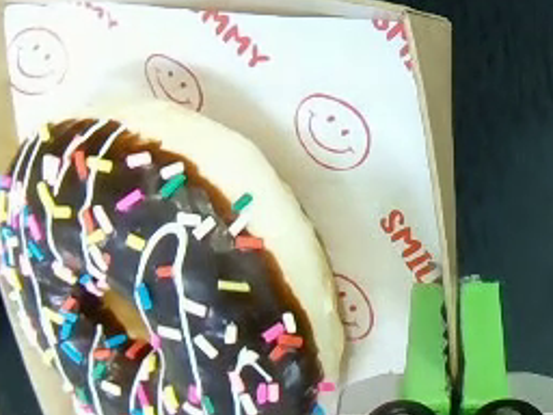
Q: From this vantage point, how far off is the spot at pixel column 331, row 11 in inches? Return JSON.
A: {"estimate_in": 5.7}
Q: Would you say the spot at pixel column 372, row 109 lies more than 2 inches from where the camera is? Return JSON.
A: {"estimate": true}
Q: What is the distance between the camera and the spot at pixel column 141, row 132 in inches? Return JSON.
A: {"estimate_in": 6.3}
Q: How far away does the spot at pixel column 186, row 68 sit from the point where this was shot in inches? Return JSON.
A: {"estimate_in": 6.5}
Q: Is the separation between the spot at pixel column 193, row 219 and the camera under 3.4 inches? Return JSON.
A: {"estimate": false}
Q: Please report the distance between the lens and the spot at pixel column 264, row 72. (Unit: inches) Return JSON.
A: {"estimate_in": 6.2}
